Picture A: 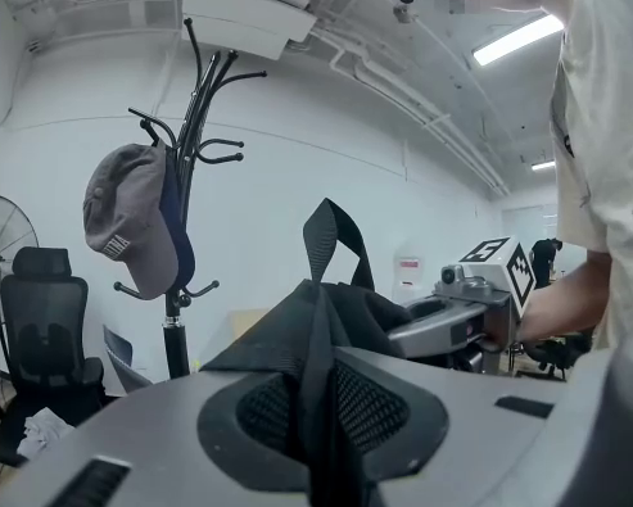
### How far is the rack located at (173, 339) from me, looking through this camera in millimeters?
348 mm

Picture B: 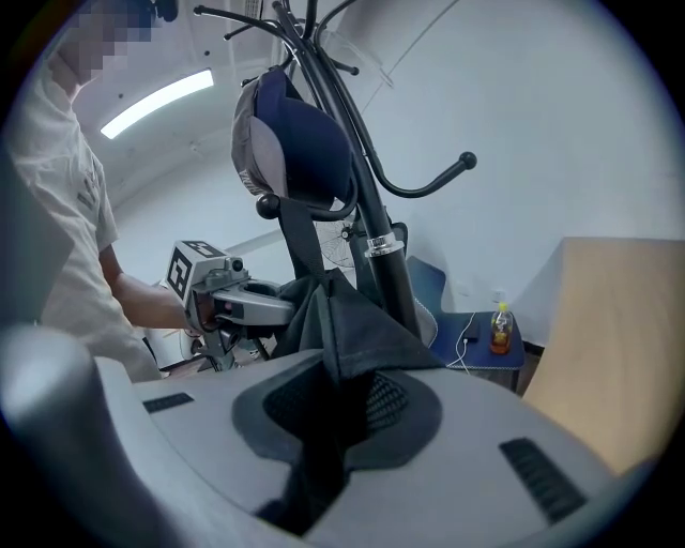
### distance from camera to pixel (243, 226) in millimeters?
2121 mm

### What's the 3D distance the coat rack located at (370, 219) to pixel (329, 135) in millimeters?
110 mm

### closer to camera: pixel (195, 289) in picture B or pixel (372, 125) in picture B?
Pixel (195, 289) in picture B

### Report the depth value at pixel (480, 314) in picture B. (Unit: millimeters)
688 mm

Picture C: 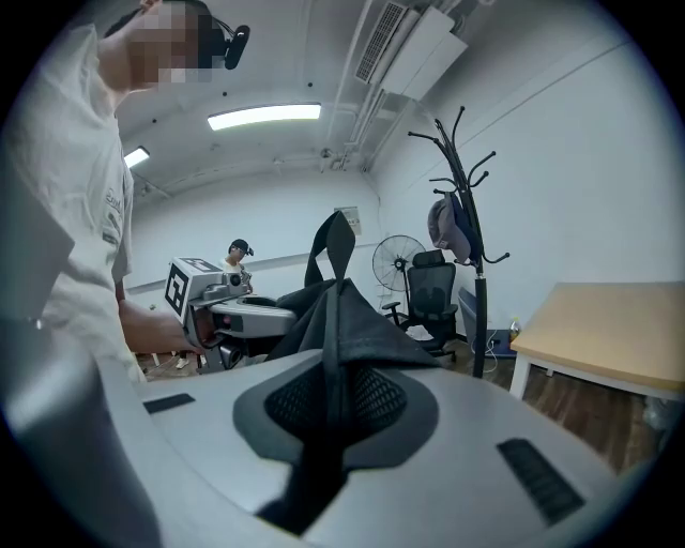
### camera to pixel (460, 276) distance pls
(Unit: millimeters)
1570 mm

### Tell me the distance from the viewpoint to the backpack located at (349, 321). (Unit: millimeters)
103 mm

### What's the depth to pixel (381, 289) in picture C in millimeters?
2990 mm

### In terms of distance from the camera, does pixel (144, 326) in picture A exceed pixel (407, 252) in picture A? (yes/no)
No

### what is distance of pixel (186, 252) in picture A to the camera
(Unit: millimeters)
335 mm

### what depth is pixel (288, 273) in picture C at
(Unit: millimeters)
2651 mm

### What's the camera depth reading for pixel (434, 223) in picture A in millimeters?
2478 mm

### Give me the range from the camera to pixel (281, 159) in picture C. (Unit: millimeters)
2253 mm

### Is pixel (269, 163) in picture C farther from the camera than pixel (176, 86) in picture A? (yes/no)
Yes

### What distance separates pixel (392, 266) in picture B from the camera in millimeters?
209 mm

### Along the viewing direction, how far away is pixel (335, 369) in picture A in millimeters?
93 mm

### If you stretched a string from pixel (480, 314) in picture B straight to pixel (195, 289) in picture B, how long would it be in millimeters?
1064 mm

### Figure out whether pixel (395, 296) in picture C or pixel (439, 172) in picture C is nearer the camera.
Pixel (439, 172) in picture C

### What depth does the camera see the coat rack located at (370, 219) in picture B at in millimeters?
203 mm

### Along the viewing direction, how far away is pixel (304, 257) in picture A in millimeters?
1562 mm

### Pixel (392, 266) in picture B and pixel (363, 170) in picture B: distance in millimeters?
131 mm

